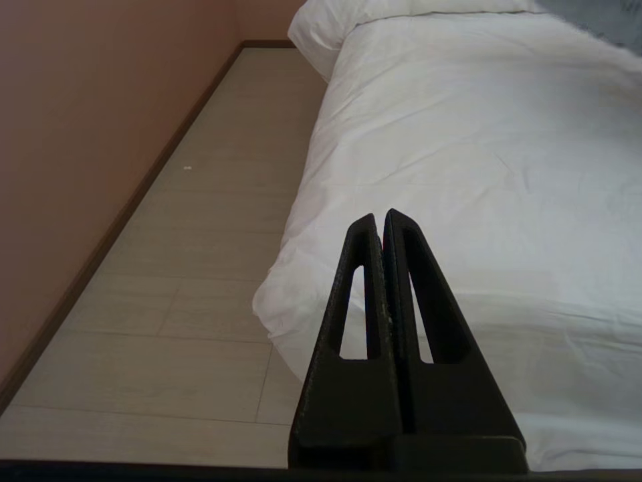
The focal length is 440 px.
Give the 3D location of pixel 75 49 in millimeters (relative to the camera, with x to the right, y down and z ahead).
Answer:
(-660, -517, 1192)

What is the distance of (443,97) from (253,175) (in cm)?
100.7

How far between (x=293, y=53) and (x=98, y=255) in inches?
66.88

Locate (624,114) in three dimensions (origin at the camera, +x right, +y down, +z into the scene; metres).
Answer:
(0.474, -0.197, 0.647)

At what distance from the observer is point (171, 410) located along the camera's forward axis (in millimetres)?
955

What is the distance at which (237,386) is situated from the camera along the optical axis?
0.987 m

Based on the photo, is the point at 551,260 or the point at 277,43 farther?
the point at 277,43

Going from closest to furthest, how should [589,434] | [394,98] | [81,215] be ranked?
[589,434]
[394,98]
[81,215]

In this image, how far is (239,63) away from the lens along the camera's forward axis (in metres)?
2.394

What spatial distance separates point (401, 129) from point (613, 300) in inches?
14.14

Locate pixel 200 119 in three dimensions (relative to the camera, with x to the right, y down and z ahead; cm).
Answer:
(-52.8, -53.4, 193.6)

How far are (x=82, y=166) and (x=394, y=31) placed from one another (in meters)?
0.909

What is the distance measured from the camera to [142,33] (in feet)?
4.952

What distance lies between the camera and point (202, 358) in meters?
1.046

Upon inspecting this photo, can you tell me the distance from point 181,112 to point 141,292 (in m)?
0.916

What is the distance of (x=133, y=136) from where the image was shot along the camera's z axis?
4.849 ft

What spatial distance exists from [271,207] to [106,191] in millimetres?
500

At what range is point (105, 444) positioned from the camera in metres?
0.910

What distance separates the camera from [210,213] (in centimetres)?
145.4

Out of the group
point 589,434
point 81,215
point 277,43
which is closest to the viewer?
point 589,434

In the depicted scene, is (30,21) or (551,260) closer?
(551,260)

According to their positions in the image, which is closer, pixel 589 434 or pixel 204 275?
pixel 589 434

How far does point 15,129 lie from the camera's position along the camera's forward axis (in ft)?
3.300
